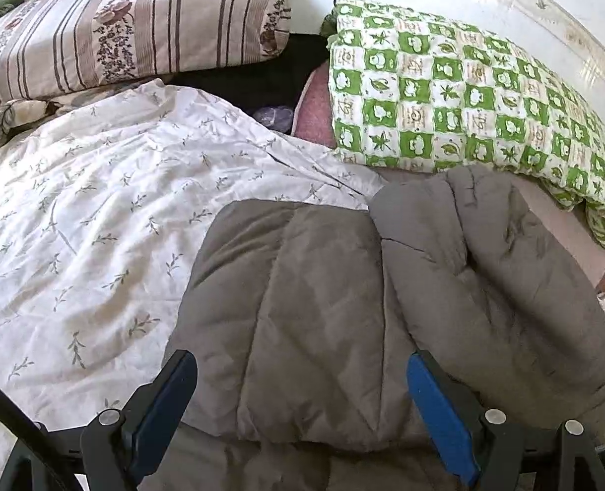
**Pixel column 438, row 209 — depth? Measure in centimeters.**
21.4

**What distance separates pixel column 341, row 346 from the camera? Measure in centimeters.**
15.7

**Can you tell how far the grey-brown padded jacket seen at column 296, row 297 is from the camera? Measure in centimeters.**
17.8

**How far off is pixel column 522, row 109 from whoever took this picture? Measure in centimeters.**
31.2

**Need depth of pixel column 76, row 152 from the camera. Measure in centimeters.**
31.9

